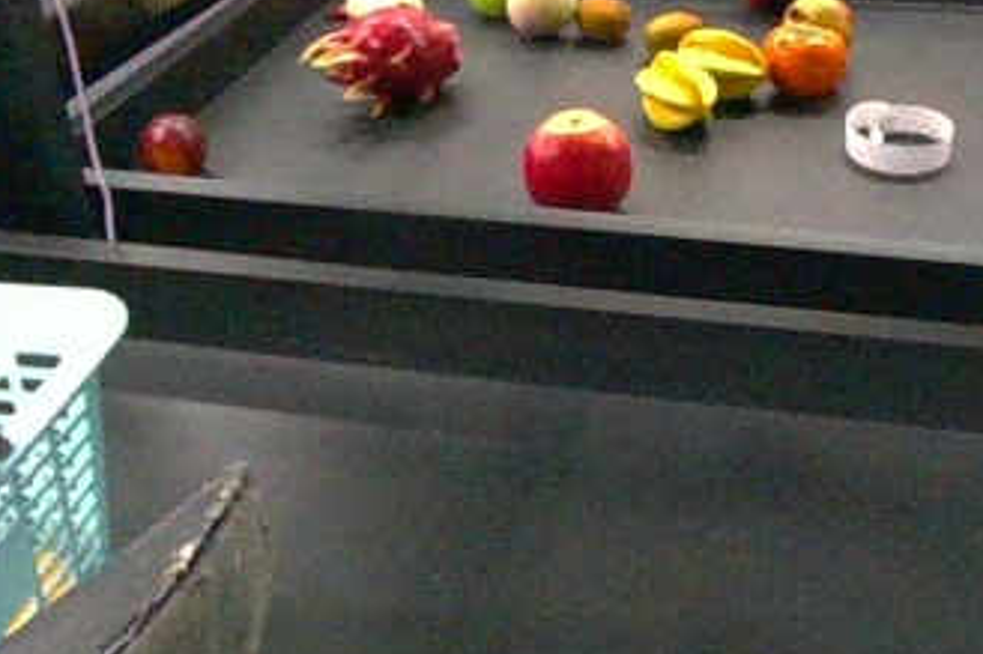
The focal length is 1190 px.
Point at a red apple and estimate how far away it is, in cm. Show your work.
Pixel: (575, 153)
Edge pixels: (524, 159), (631, 159)
Apparent size = 631 - 524 = 107 px
Physical size ≈ 9.0 cm
Depth = focal length * physical size / apparent size = 1190 * 9.0 / 107 = 100.1 cm
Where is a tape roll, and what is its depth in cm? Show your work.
Pixel: (924, 132)
Edge pixels: (847, 135), (952, 145)
Apparent size = sqrt((952 - 847)^2 + (145 - 135)^2) = 105 px
Physical size ≈ 9.5 cm
Depth = focal length * physical size / apparent size = 1190 * 9.5 / 105 = 107.7 cm
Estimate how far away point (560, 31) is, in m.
1.382
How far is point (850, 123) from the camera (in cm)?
112.1
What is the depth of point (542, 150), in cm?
99.8
